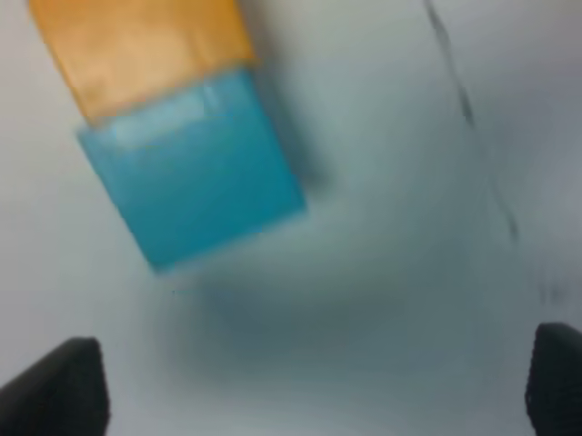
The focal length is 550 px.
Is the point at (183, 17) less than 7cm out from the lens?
nope
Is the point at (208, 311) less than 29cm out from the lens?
yep
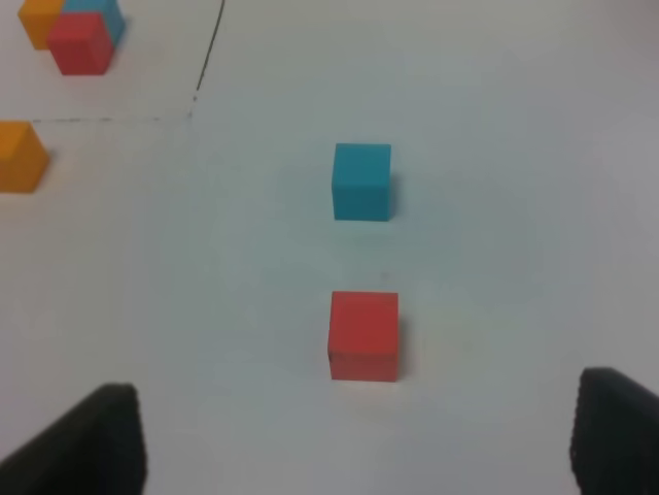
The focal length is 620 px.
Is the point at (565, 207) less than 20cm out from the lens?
nope
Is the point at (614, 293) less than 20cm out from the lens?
nope
